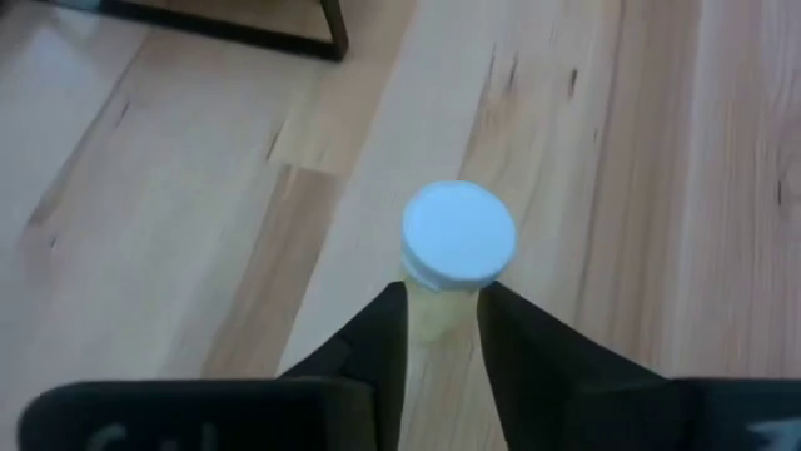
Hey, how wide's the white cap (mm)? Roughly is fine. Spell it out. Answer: Twenty-six millimetres
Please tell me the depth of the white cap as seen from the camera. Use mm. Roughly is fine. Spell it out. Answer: Ninety-six millimetres
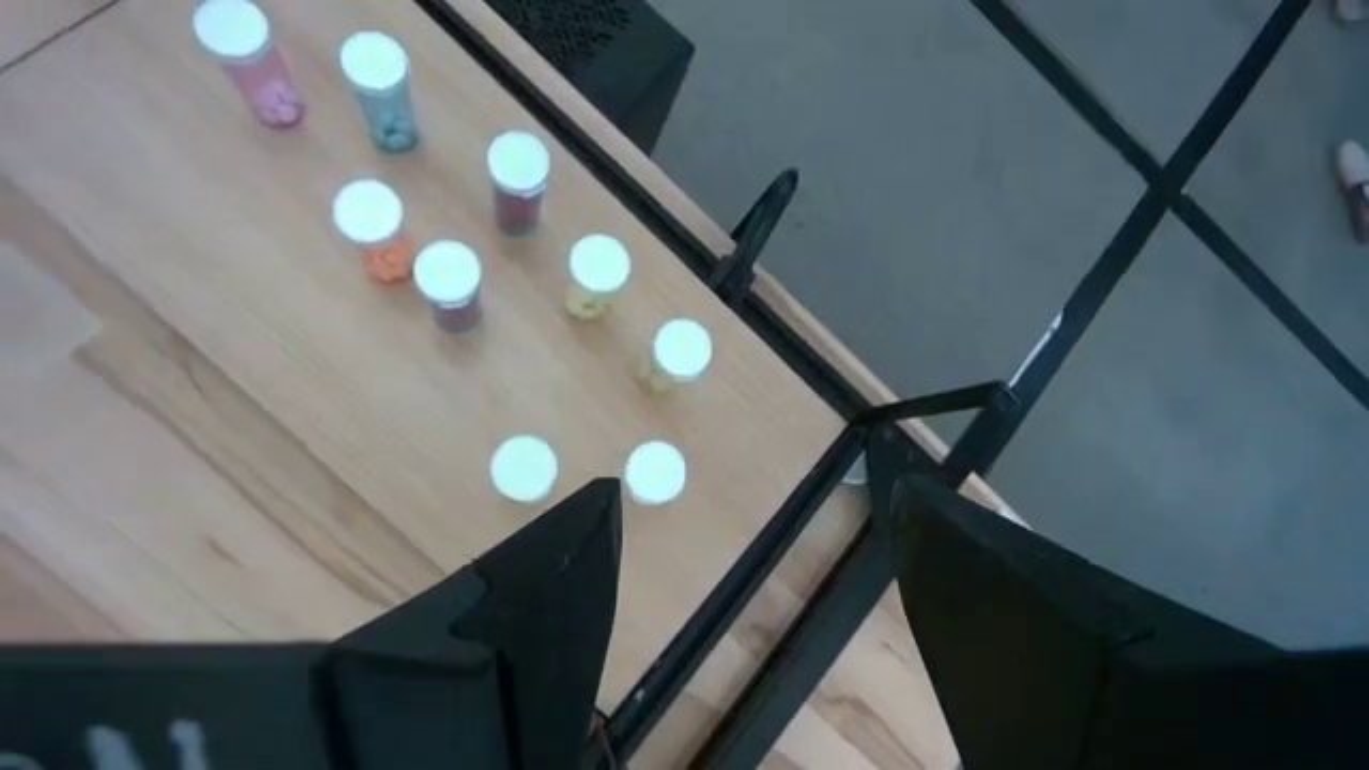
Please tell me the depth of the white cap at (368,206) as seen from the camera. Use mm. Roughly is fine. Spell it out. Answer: Two hundred seventy-nine millimetres
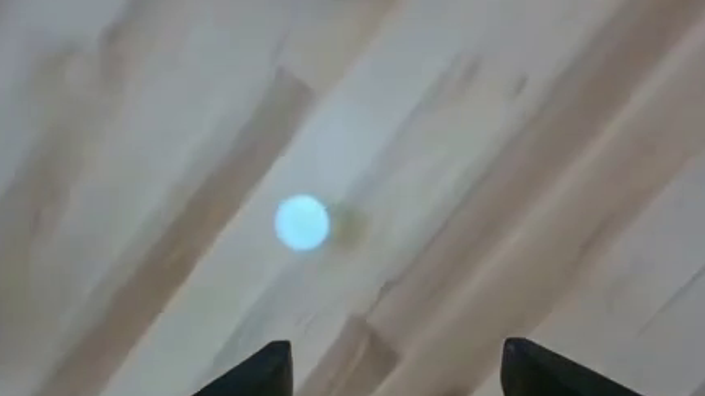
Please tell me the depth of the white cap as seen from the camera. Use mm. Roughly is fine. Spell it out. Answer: Two hundred forty-nine millimetres
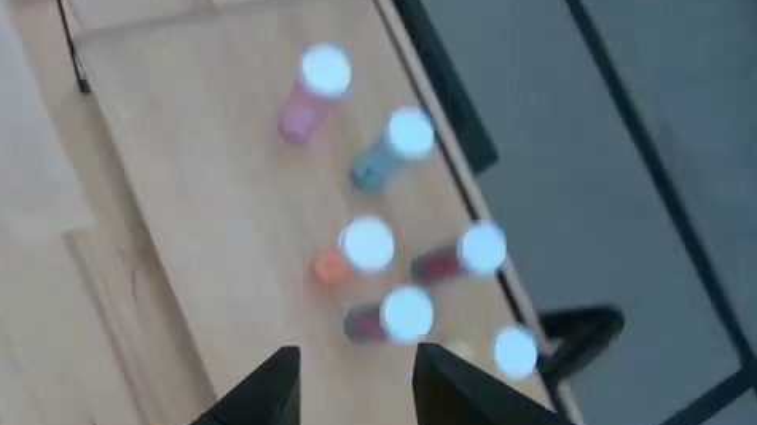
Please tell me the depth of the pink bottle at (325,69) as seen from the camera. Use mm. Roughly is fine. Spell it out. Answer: Two hundred sixty millimetres
